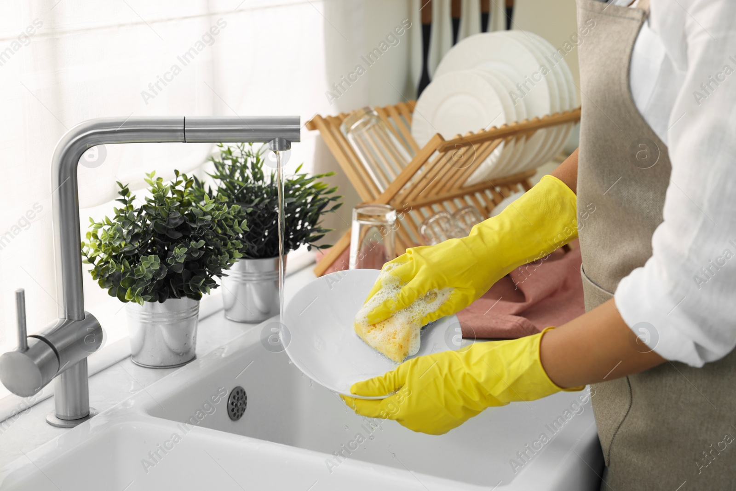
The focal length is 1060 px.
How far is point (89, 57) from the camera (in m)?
1.314
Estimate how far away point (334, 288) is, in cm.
130.3
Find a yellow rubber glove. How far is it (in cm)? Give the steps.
Location: (456, 385)
Edge pixels: (352, 407), (581, 387)
Apparent size = sqrt((581 - 352)^2 + (407 - 387)^2) = 230 px
Physical size: about 24.4 cm
Depth = focal length * physical size / apparent size = 1060 * 24.4 / 230 = 112.5 cm
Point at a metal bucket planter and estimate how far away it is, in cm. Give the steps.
Location: (163, 332)
Edge pixels: (130, 357), (198, 305)
Apparent size = sqrt((198 - 130)^2 + (357 - 305)^2) = 86 px
Physical size: about 10.4 cm
Depth = focal length * physical size / apparent size = 1060 * 10.4 / 86 = 128.2 cm
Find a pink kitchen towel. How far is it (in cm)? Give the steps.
Location: (520, 297)
Edge pixels: (327, 271), (581, 295)
Apparent size = sqrt((581 - 327)^2 + (295 - 271)^2) = 255 px
Physical size: about 36.7 cm
Depth = focal length * physical size / apparent size = 1060 * 36.7 / 255 = 152.6 cm
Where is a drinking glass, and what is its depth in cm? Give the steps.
Location: (372, 236)
Edge pixels: (367, 268), (377, 205)
Apparent size = sqrt((377 - 367)^2 + (268 - 205)^2) = 64 px
Physical size: about 9.3 cm
Depth = focal length * physical size / apparent size = 1060 * 9.3 / 64 = 154.0 cm
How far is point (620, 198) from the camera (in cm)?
104.8
